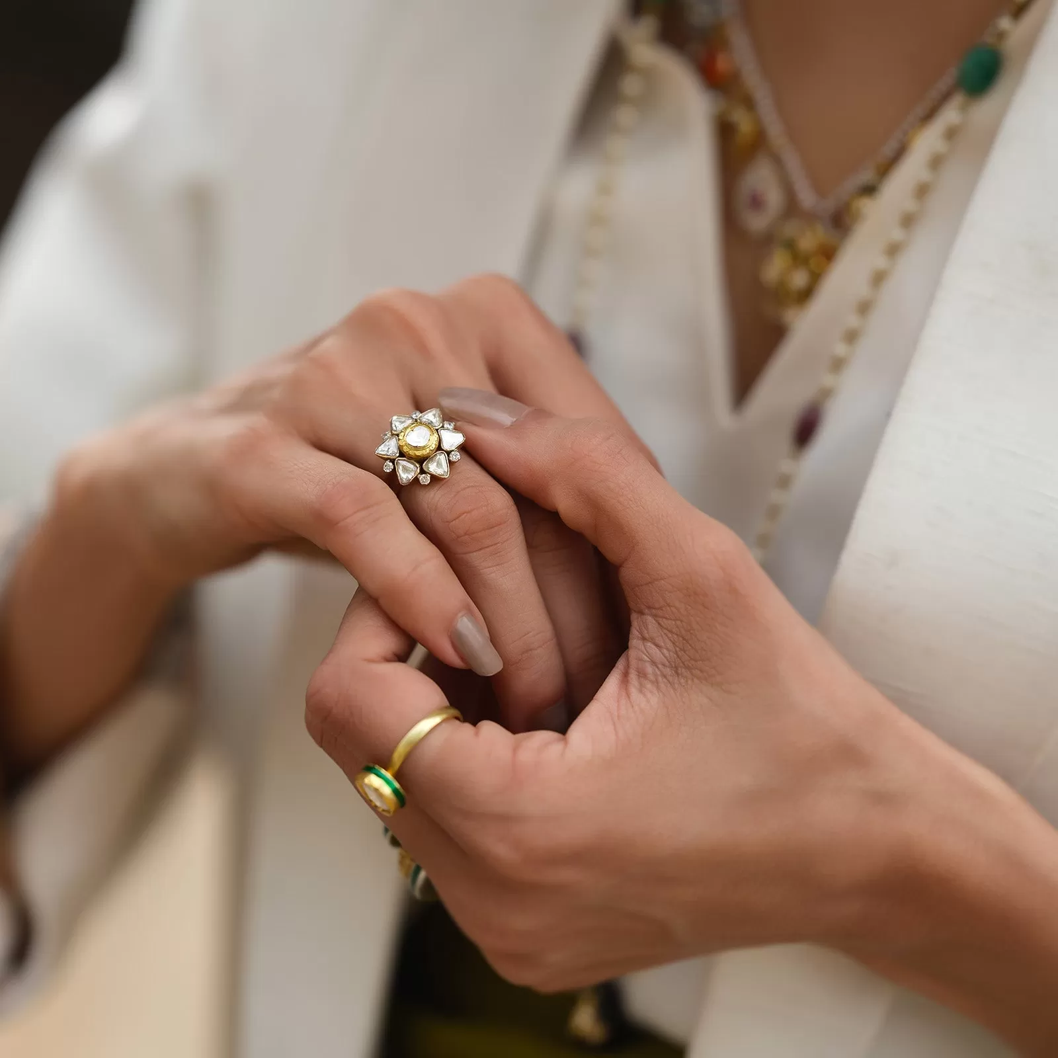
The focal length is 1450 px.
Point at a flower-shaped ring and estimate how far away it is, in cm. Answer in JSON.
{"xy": [420, 447], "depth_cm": 26.6}
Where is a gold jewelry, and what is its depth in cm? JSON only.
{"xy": [386, 777], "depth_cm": 25.0}
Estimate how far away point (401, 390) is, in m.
0.282
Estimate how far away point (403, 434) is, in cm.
26.8
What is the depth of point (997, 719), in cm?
28.3
